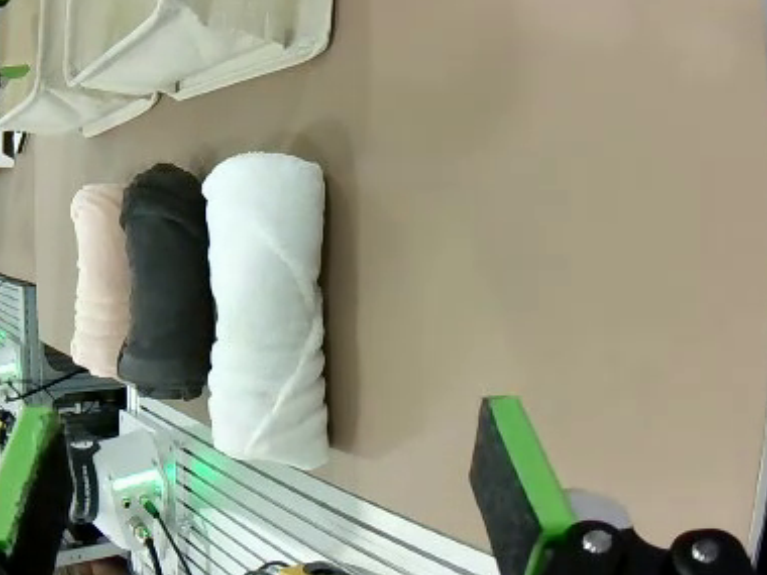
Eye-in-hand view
> Camera directions only: what left/right, up/down and forward/back move takes the dark grey towel seen at (162, 216) to the white towel seen at (265, 200)?
Options: right 9.4cm, up 0.7cm and back 14.9cm | left 9.4cm, up 0.7cm and back 14.9cm
right 9.4cm, up 0.7cm and back 14.9cm
> Given a 9cm finger opening, is the white towel seen at (265, 200) too wide?
Options: No | Yes
No
